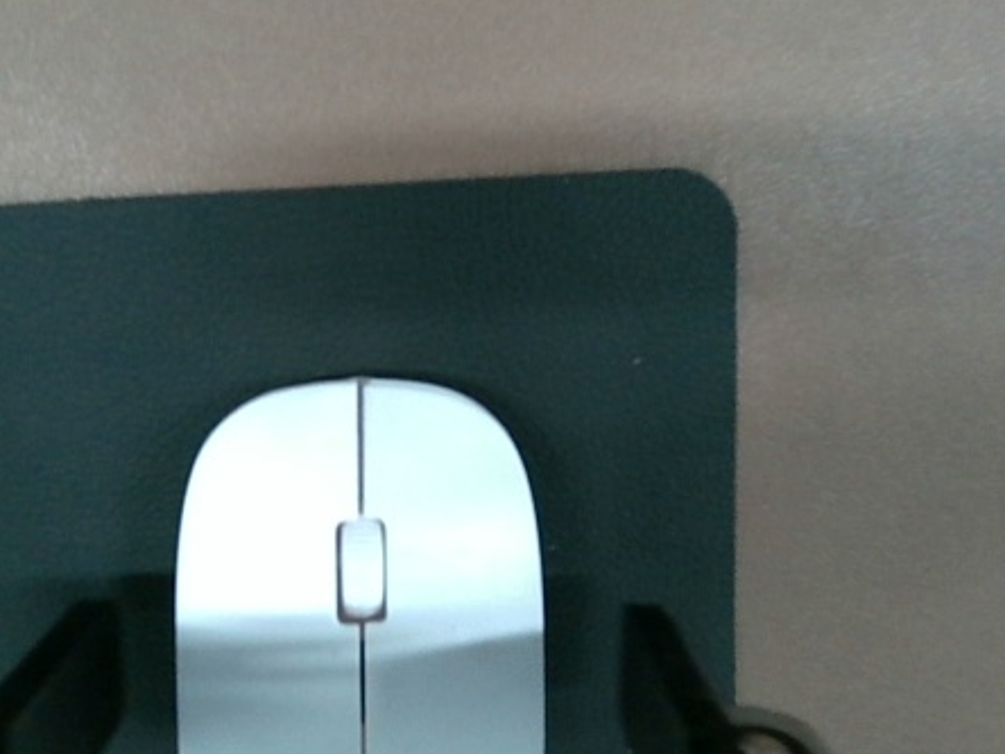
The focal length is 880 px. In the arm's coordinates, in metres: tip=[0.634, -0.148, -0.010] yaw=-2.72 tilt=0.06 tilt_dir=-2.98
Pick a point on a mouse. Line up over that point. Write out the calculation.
Mouse: at (356, 623)
Spot straight below the gripper: (370, 656)
Error right in the image ≈ -0.001 m
Error up in the image ≈ 0.019 m
Image right, in the arm's axes = (cos(yaw), sin(yaw)) = (cos(-2.72), sin(-2.72)) = (-0.912, -0.409)
Image up, in the arm's axes = (-sin(yaw), cos(yaw)) = (0.409, -0.912)
Move = error right * image right + error up * image up = -0.001 * (-0.912, -0.409) + 0.019 * (0.409, -0.912) = (0.009, -0.017) m
Target = tip + move = (0.634, -0.148) + (0.009, -0.017) = (0.643, -0.165) m
Distance to move = sqrt(0.009^2 + (-0.017)^2) = 0.019 m
Lined up before the move (within 0.02 m)? 0.019 < 0.02, so yes
